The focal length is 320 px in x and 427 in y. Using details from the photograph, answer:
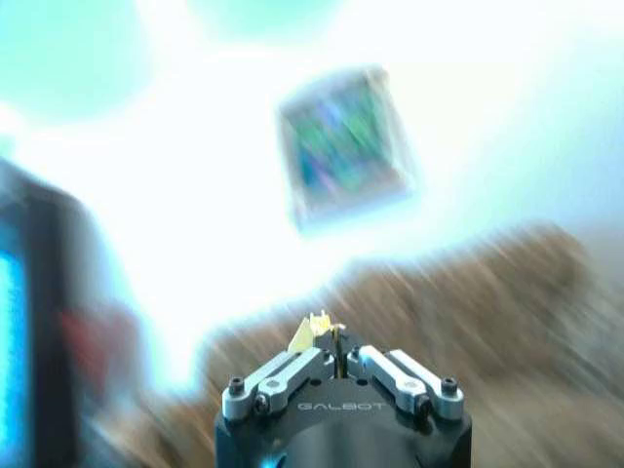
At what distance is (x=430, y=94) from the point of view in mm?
1474

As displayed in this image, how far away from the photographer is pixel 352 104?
5.034ft

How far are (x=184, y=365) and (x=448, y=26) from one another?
1750mm

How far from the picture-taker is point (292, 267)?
1.46 m

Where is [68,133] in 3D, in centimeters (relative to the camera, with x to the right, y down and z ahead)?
(-146.7, -47.1, 187.1)

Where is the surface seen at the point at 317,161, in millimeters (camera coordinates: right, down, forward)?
(11, -278, 1520)

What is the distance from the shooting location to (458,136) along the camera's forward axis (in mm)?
1416

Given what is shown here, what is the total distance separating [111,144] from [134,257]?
54.0 cm

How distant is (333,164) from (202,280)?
77.0cm

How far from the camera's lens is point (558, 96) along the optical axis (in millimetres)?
1361

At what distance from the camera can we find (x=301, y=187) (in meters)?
1.51

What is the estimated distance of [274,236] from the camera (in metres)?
1.50

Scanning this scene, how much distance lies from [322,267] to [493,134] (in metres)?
0.87

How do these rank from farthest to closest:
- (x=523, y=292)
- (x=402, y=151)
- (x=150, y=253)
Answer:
(x=150, y=253) > (x=402, y=151) > (x=523, y=292)

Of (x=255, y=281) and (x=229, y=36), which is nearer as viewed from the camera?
(x=255, y=281)

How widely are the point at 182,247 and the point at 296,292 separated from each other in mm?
637

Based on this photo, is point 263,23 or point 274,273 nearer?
point 274,273

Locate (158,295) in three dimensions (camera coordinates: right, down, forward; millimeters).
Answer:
(-800, 219, 1611)

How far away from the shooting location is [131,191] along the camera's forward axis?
68.39 inches

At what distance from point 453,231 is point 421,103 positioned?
476mm

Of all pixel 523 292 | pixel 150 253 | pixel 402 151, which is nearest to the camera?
pixel 523 292

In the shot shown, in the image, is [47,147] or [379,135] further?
[47,147]

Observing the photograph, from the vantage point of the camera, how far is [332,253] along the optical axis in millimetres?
1440
